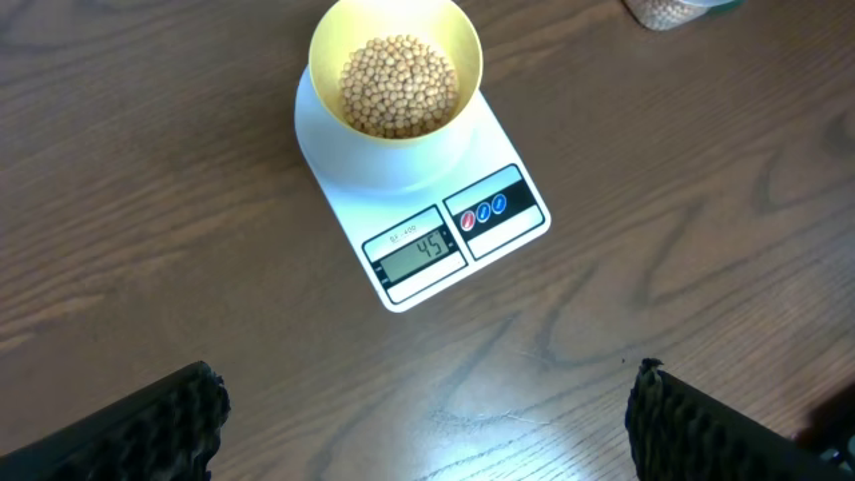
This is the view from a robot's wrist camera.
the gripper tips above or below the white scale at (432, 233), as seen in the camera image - below
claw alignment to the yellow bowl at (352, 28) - left 59 mm, up 73 mm
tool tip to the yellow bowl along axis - 289 mm
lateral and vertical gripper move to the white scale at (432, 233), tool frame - right 1 mm, down 73 mm
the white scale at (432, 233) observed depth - 342 mm
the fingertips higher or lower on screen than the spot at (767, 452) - higher
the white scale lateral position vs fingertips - right 1 mm
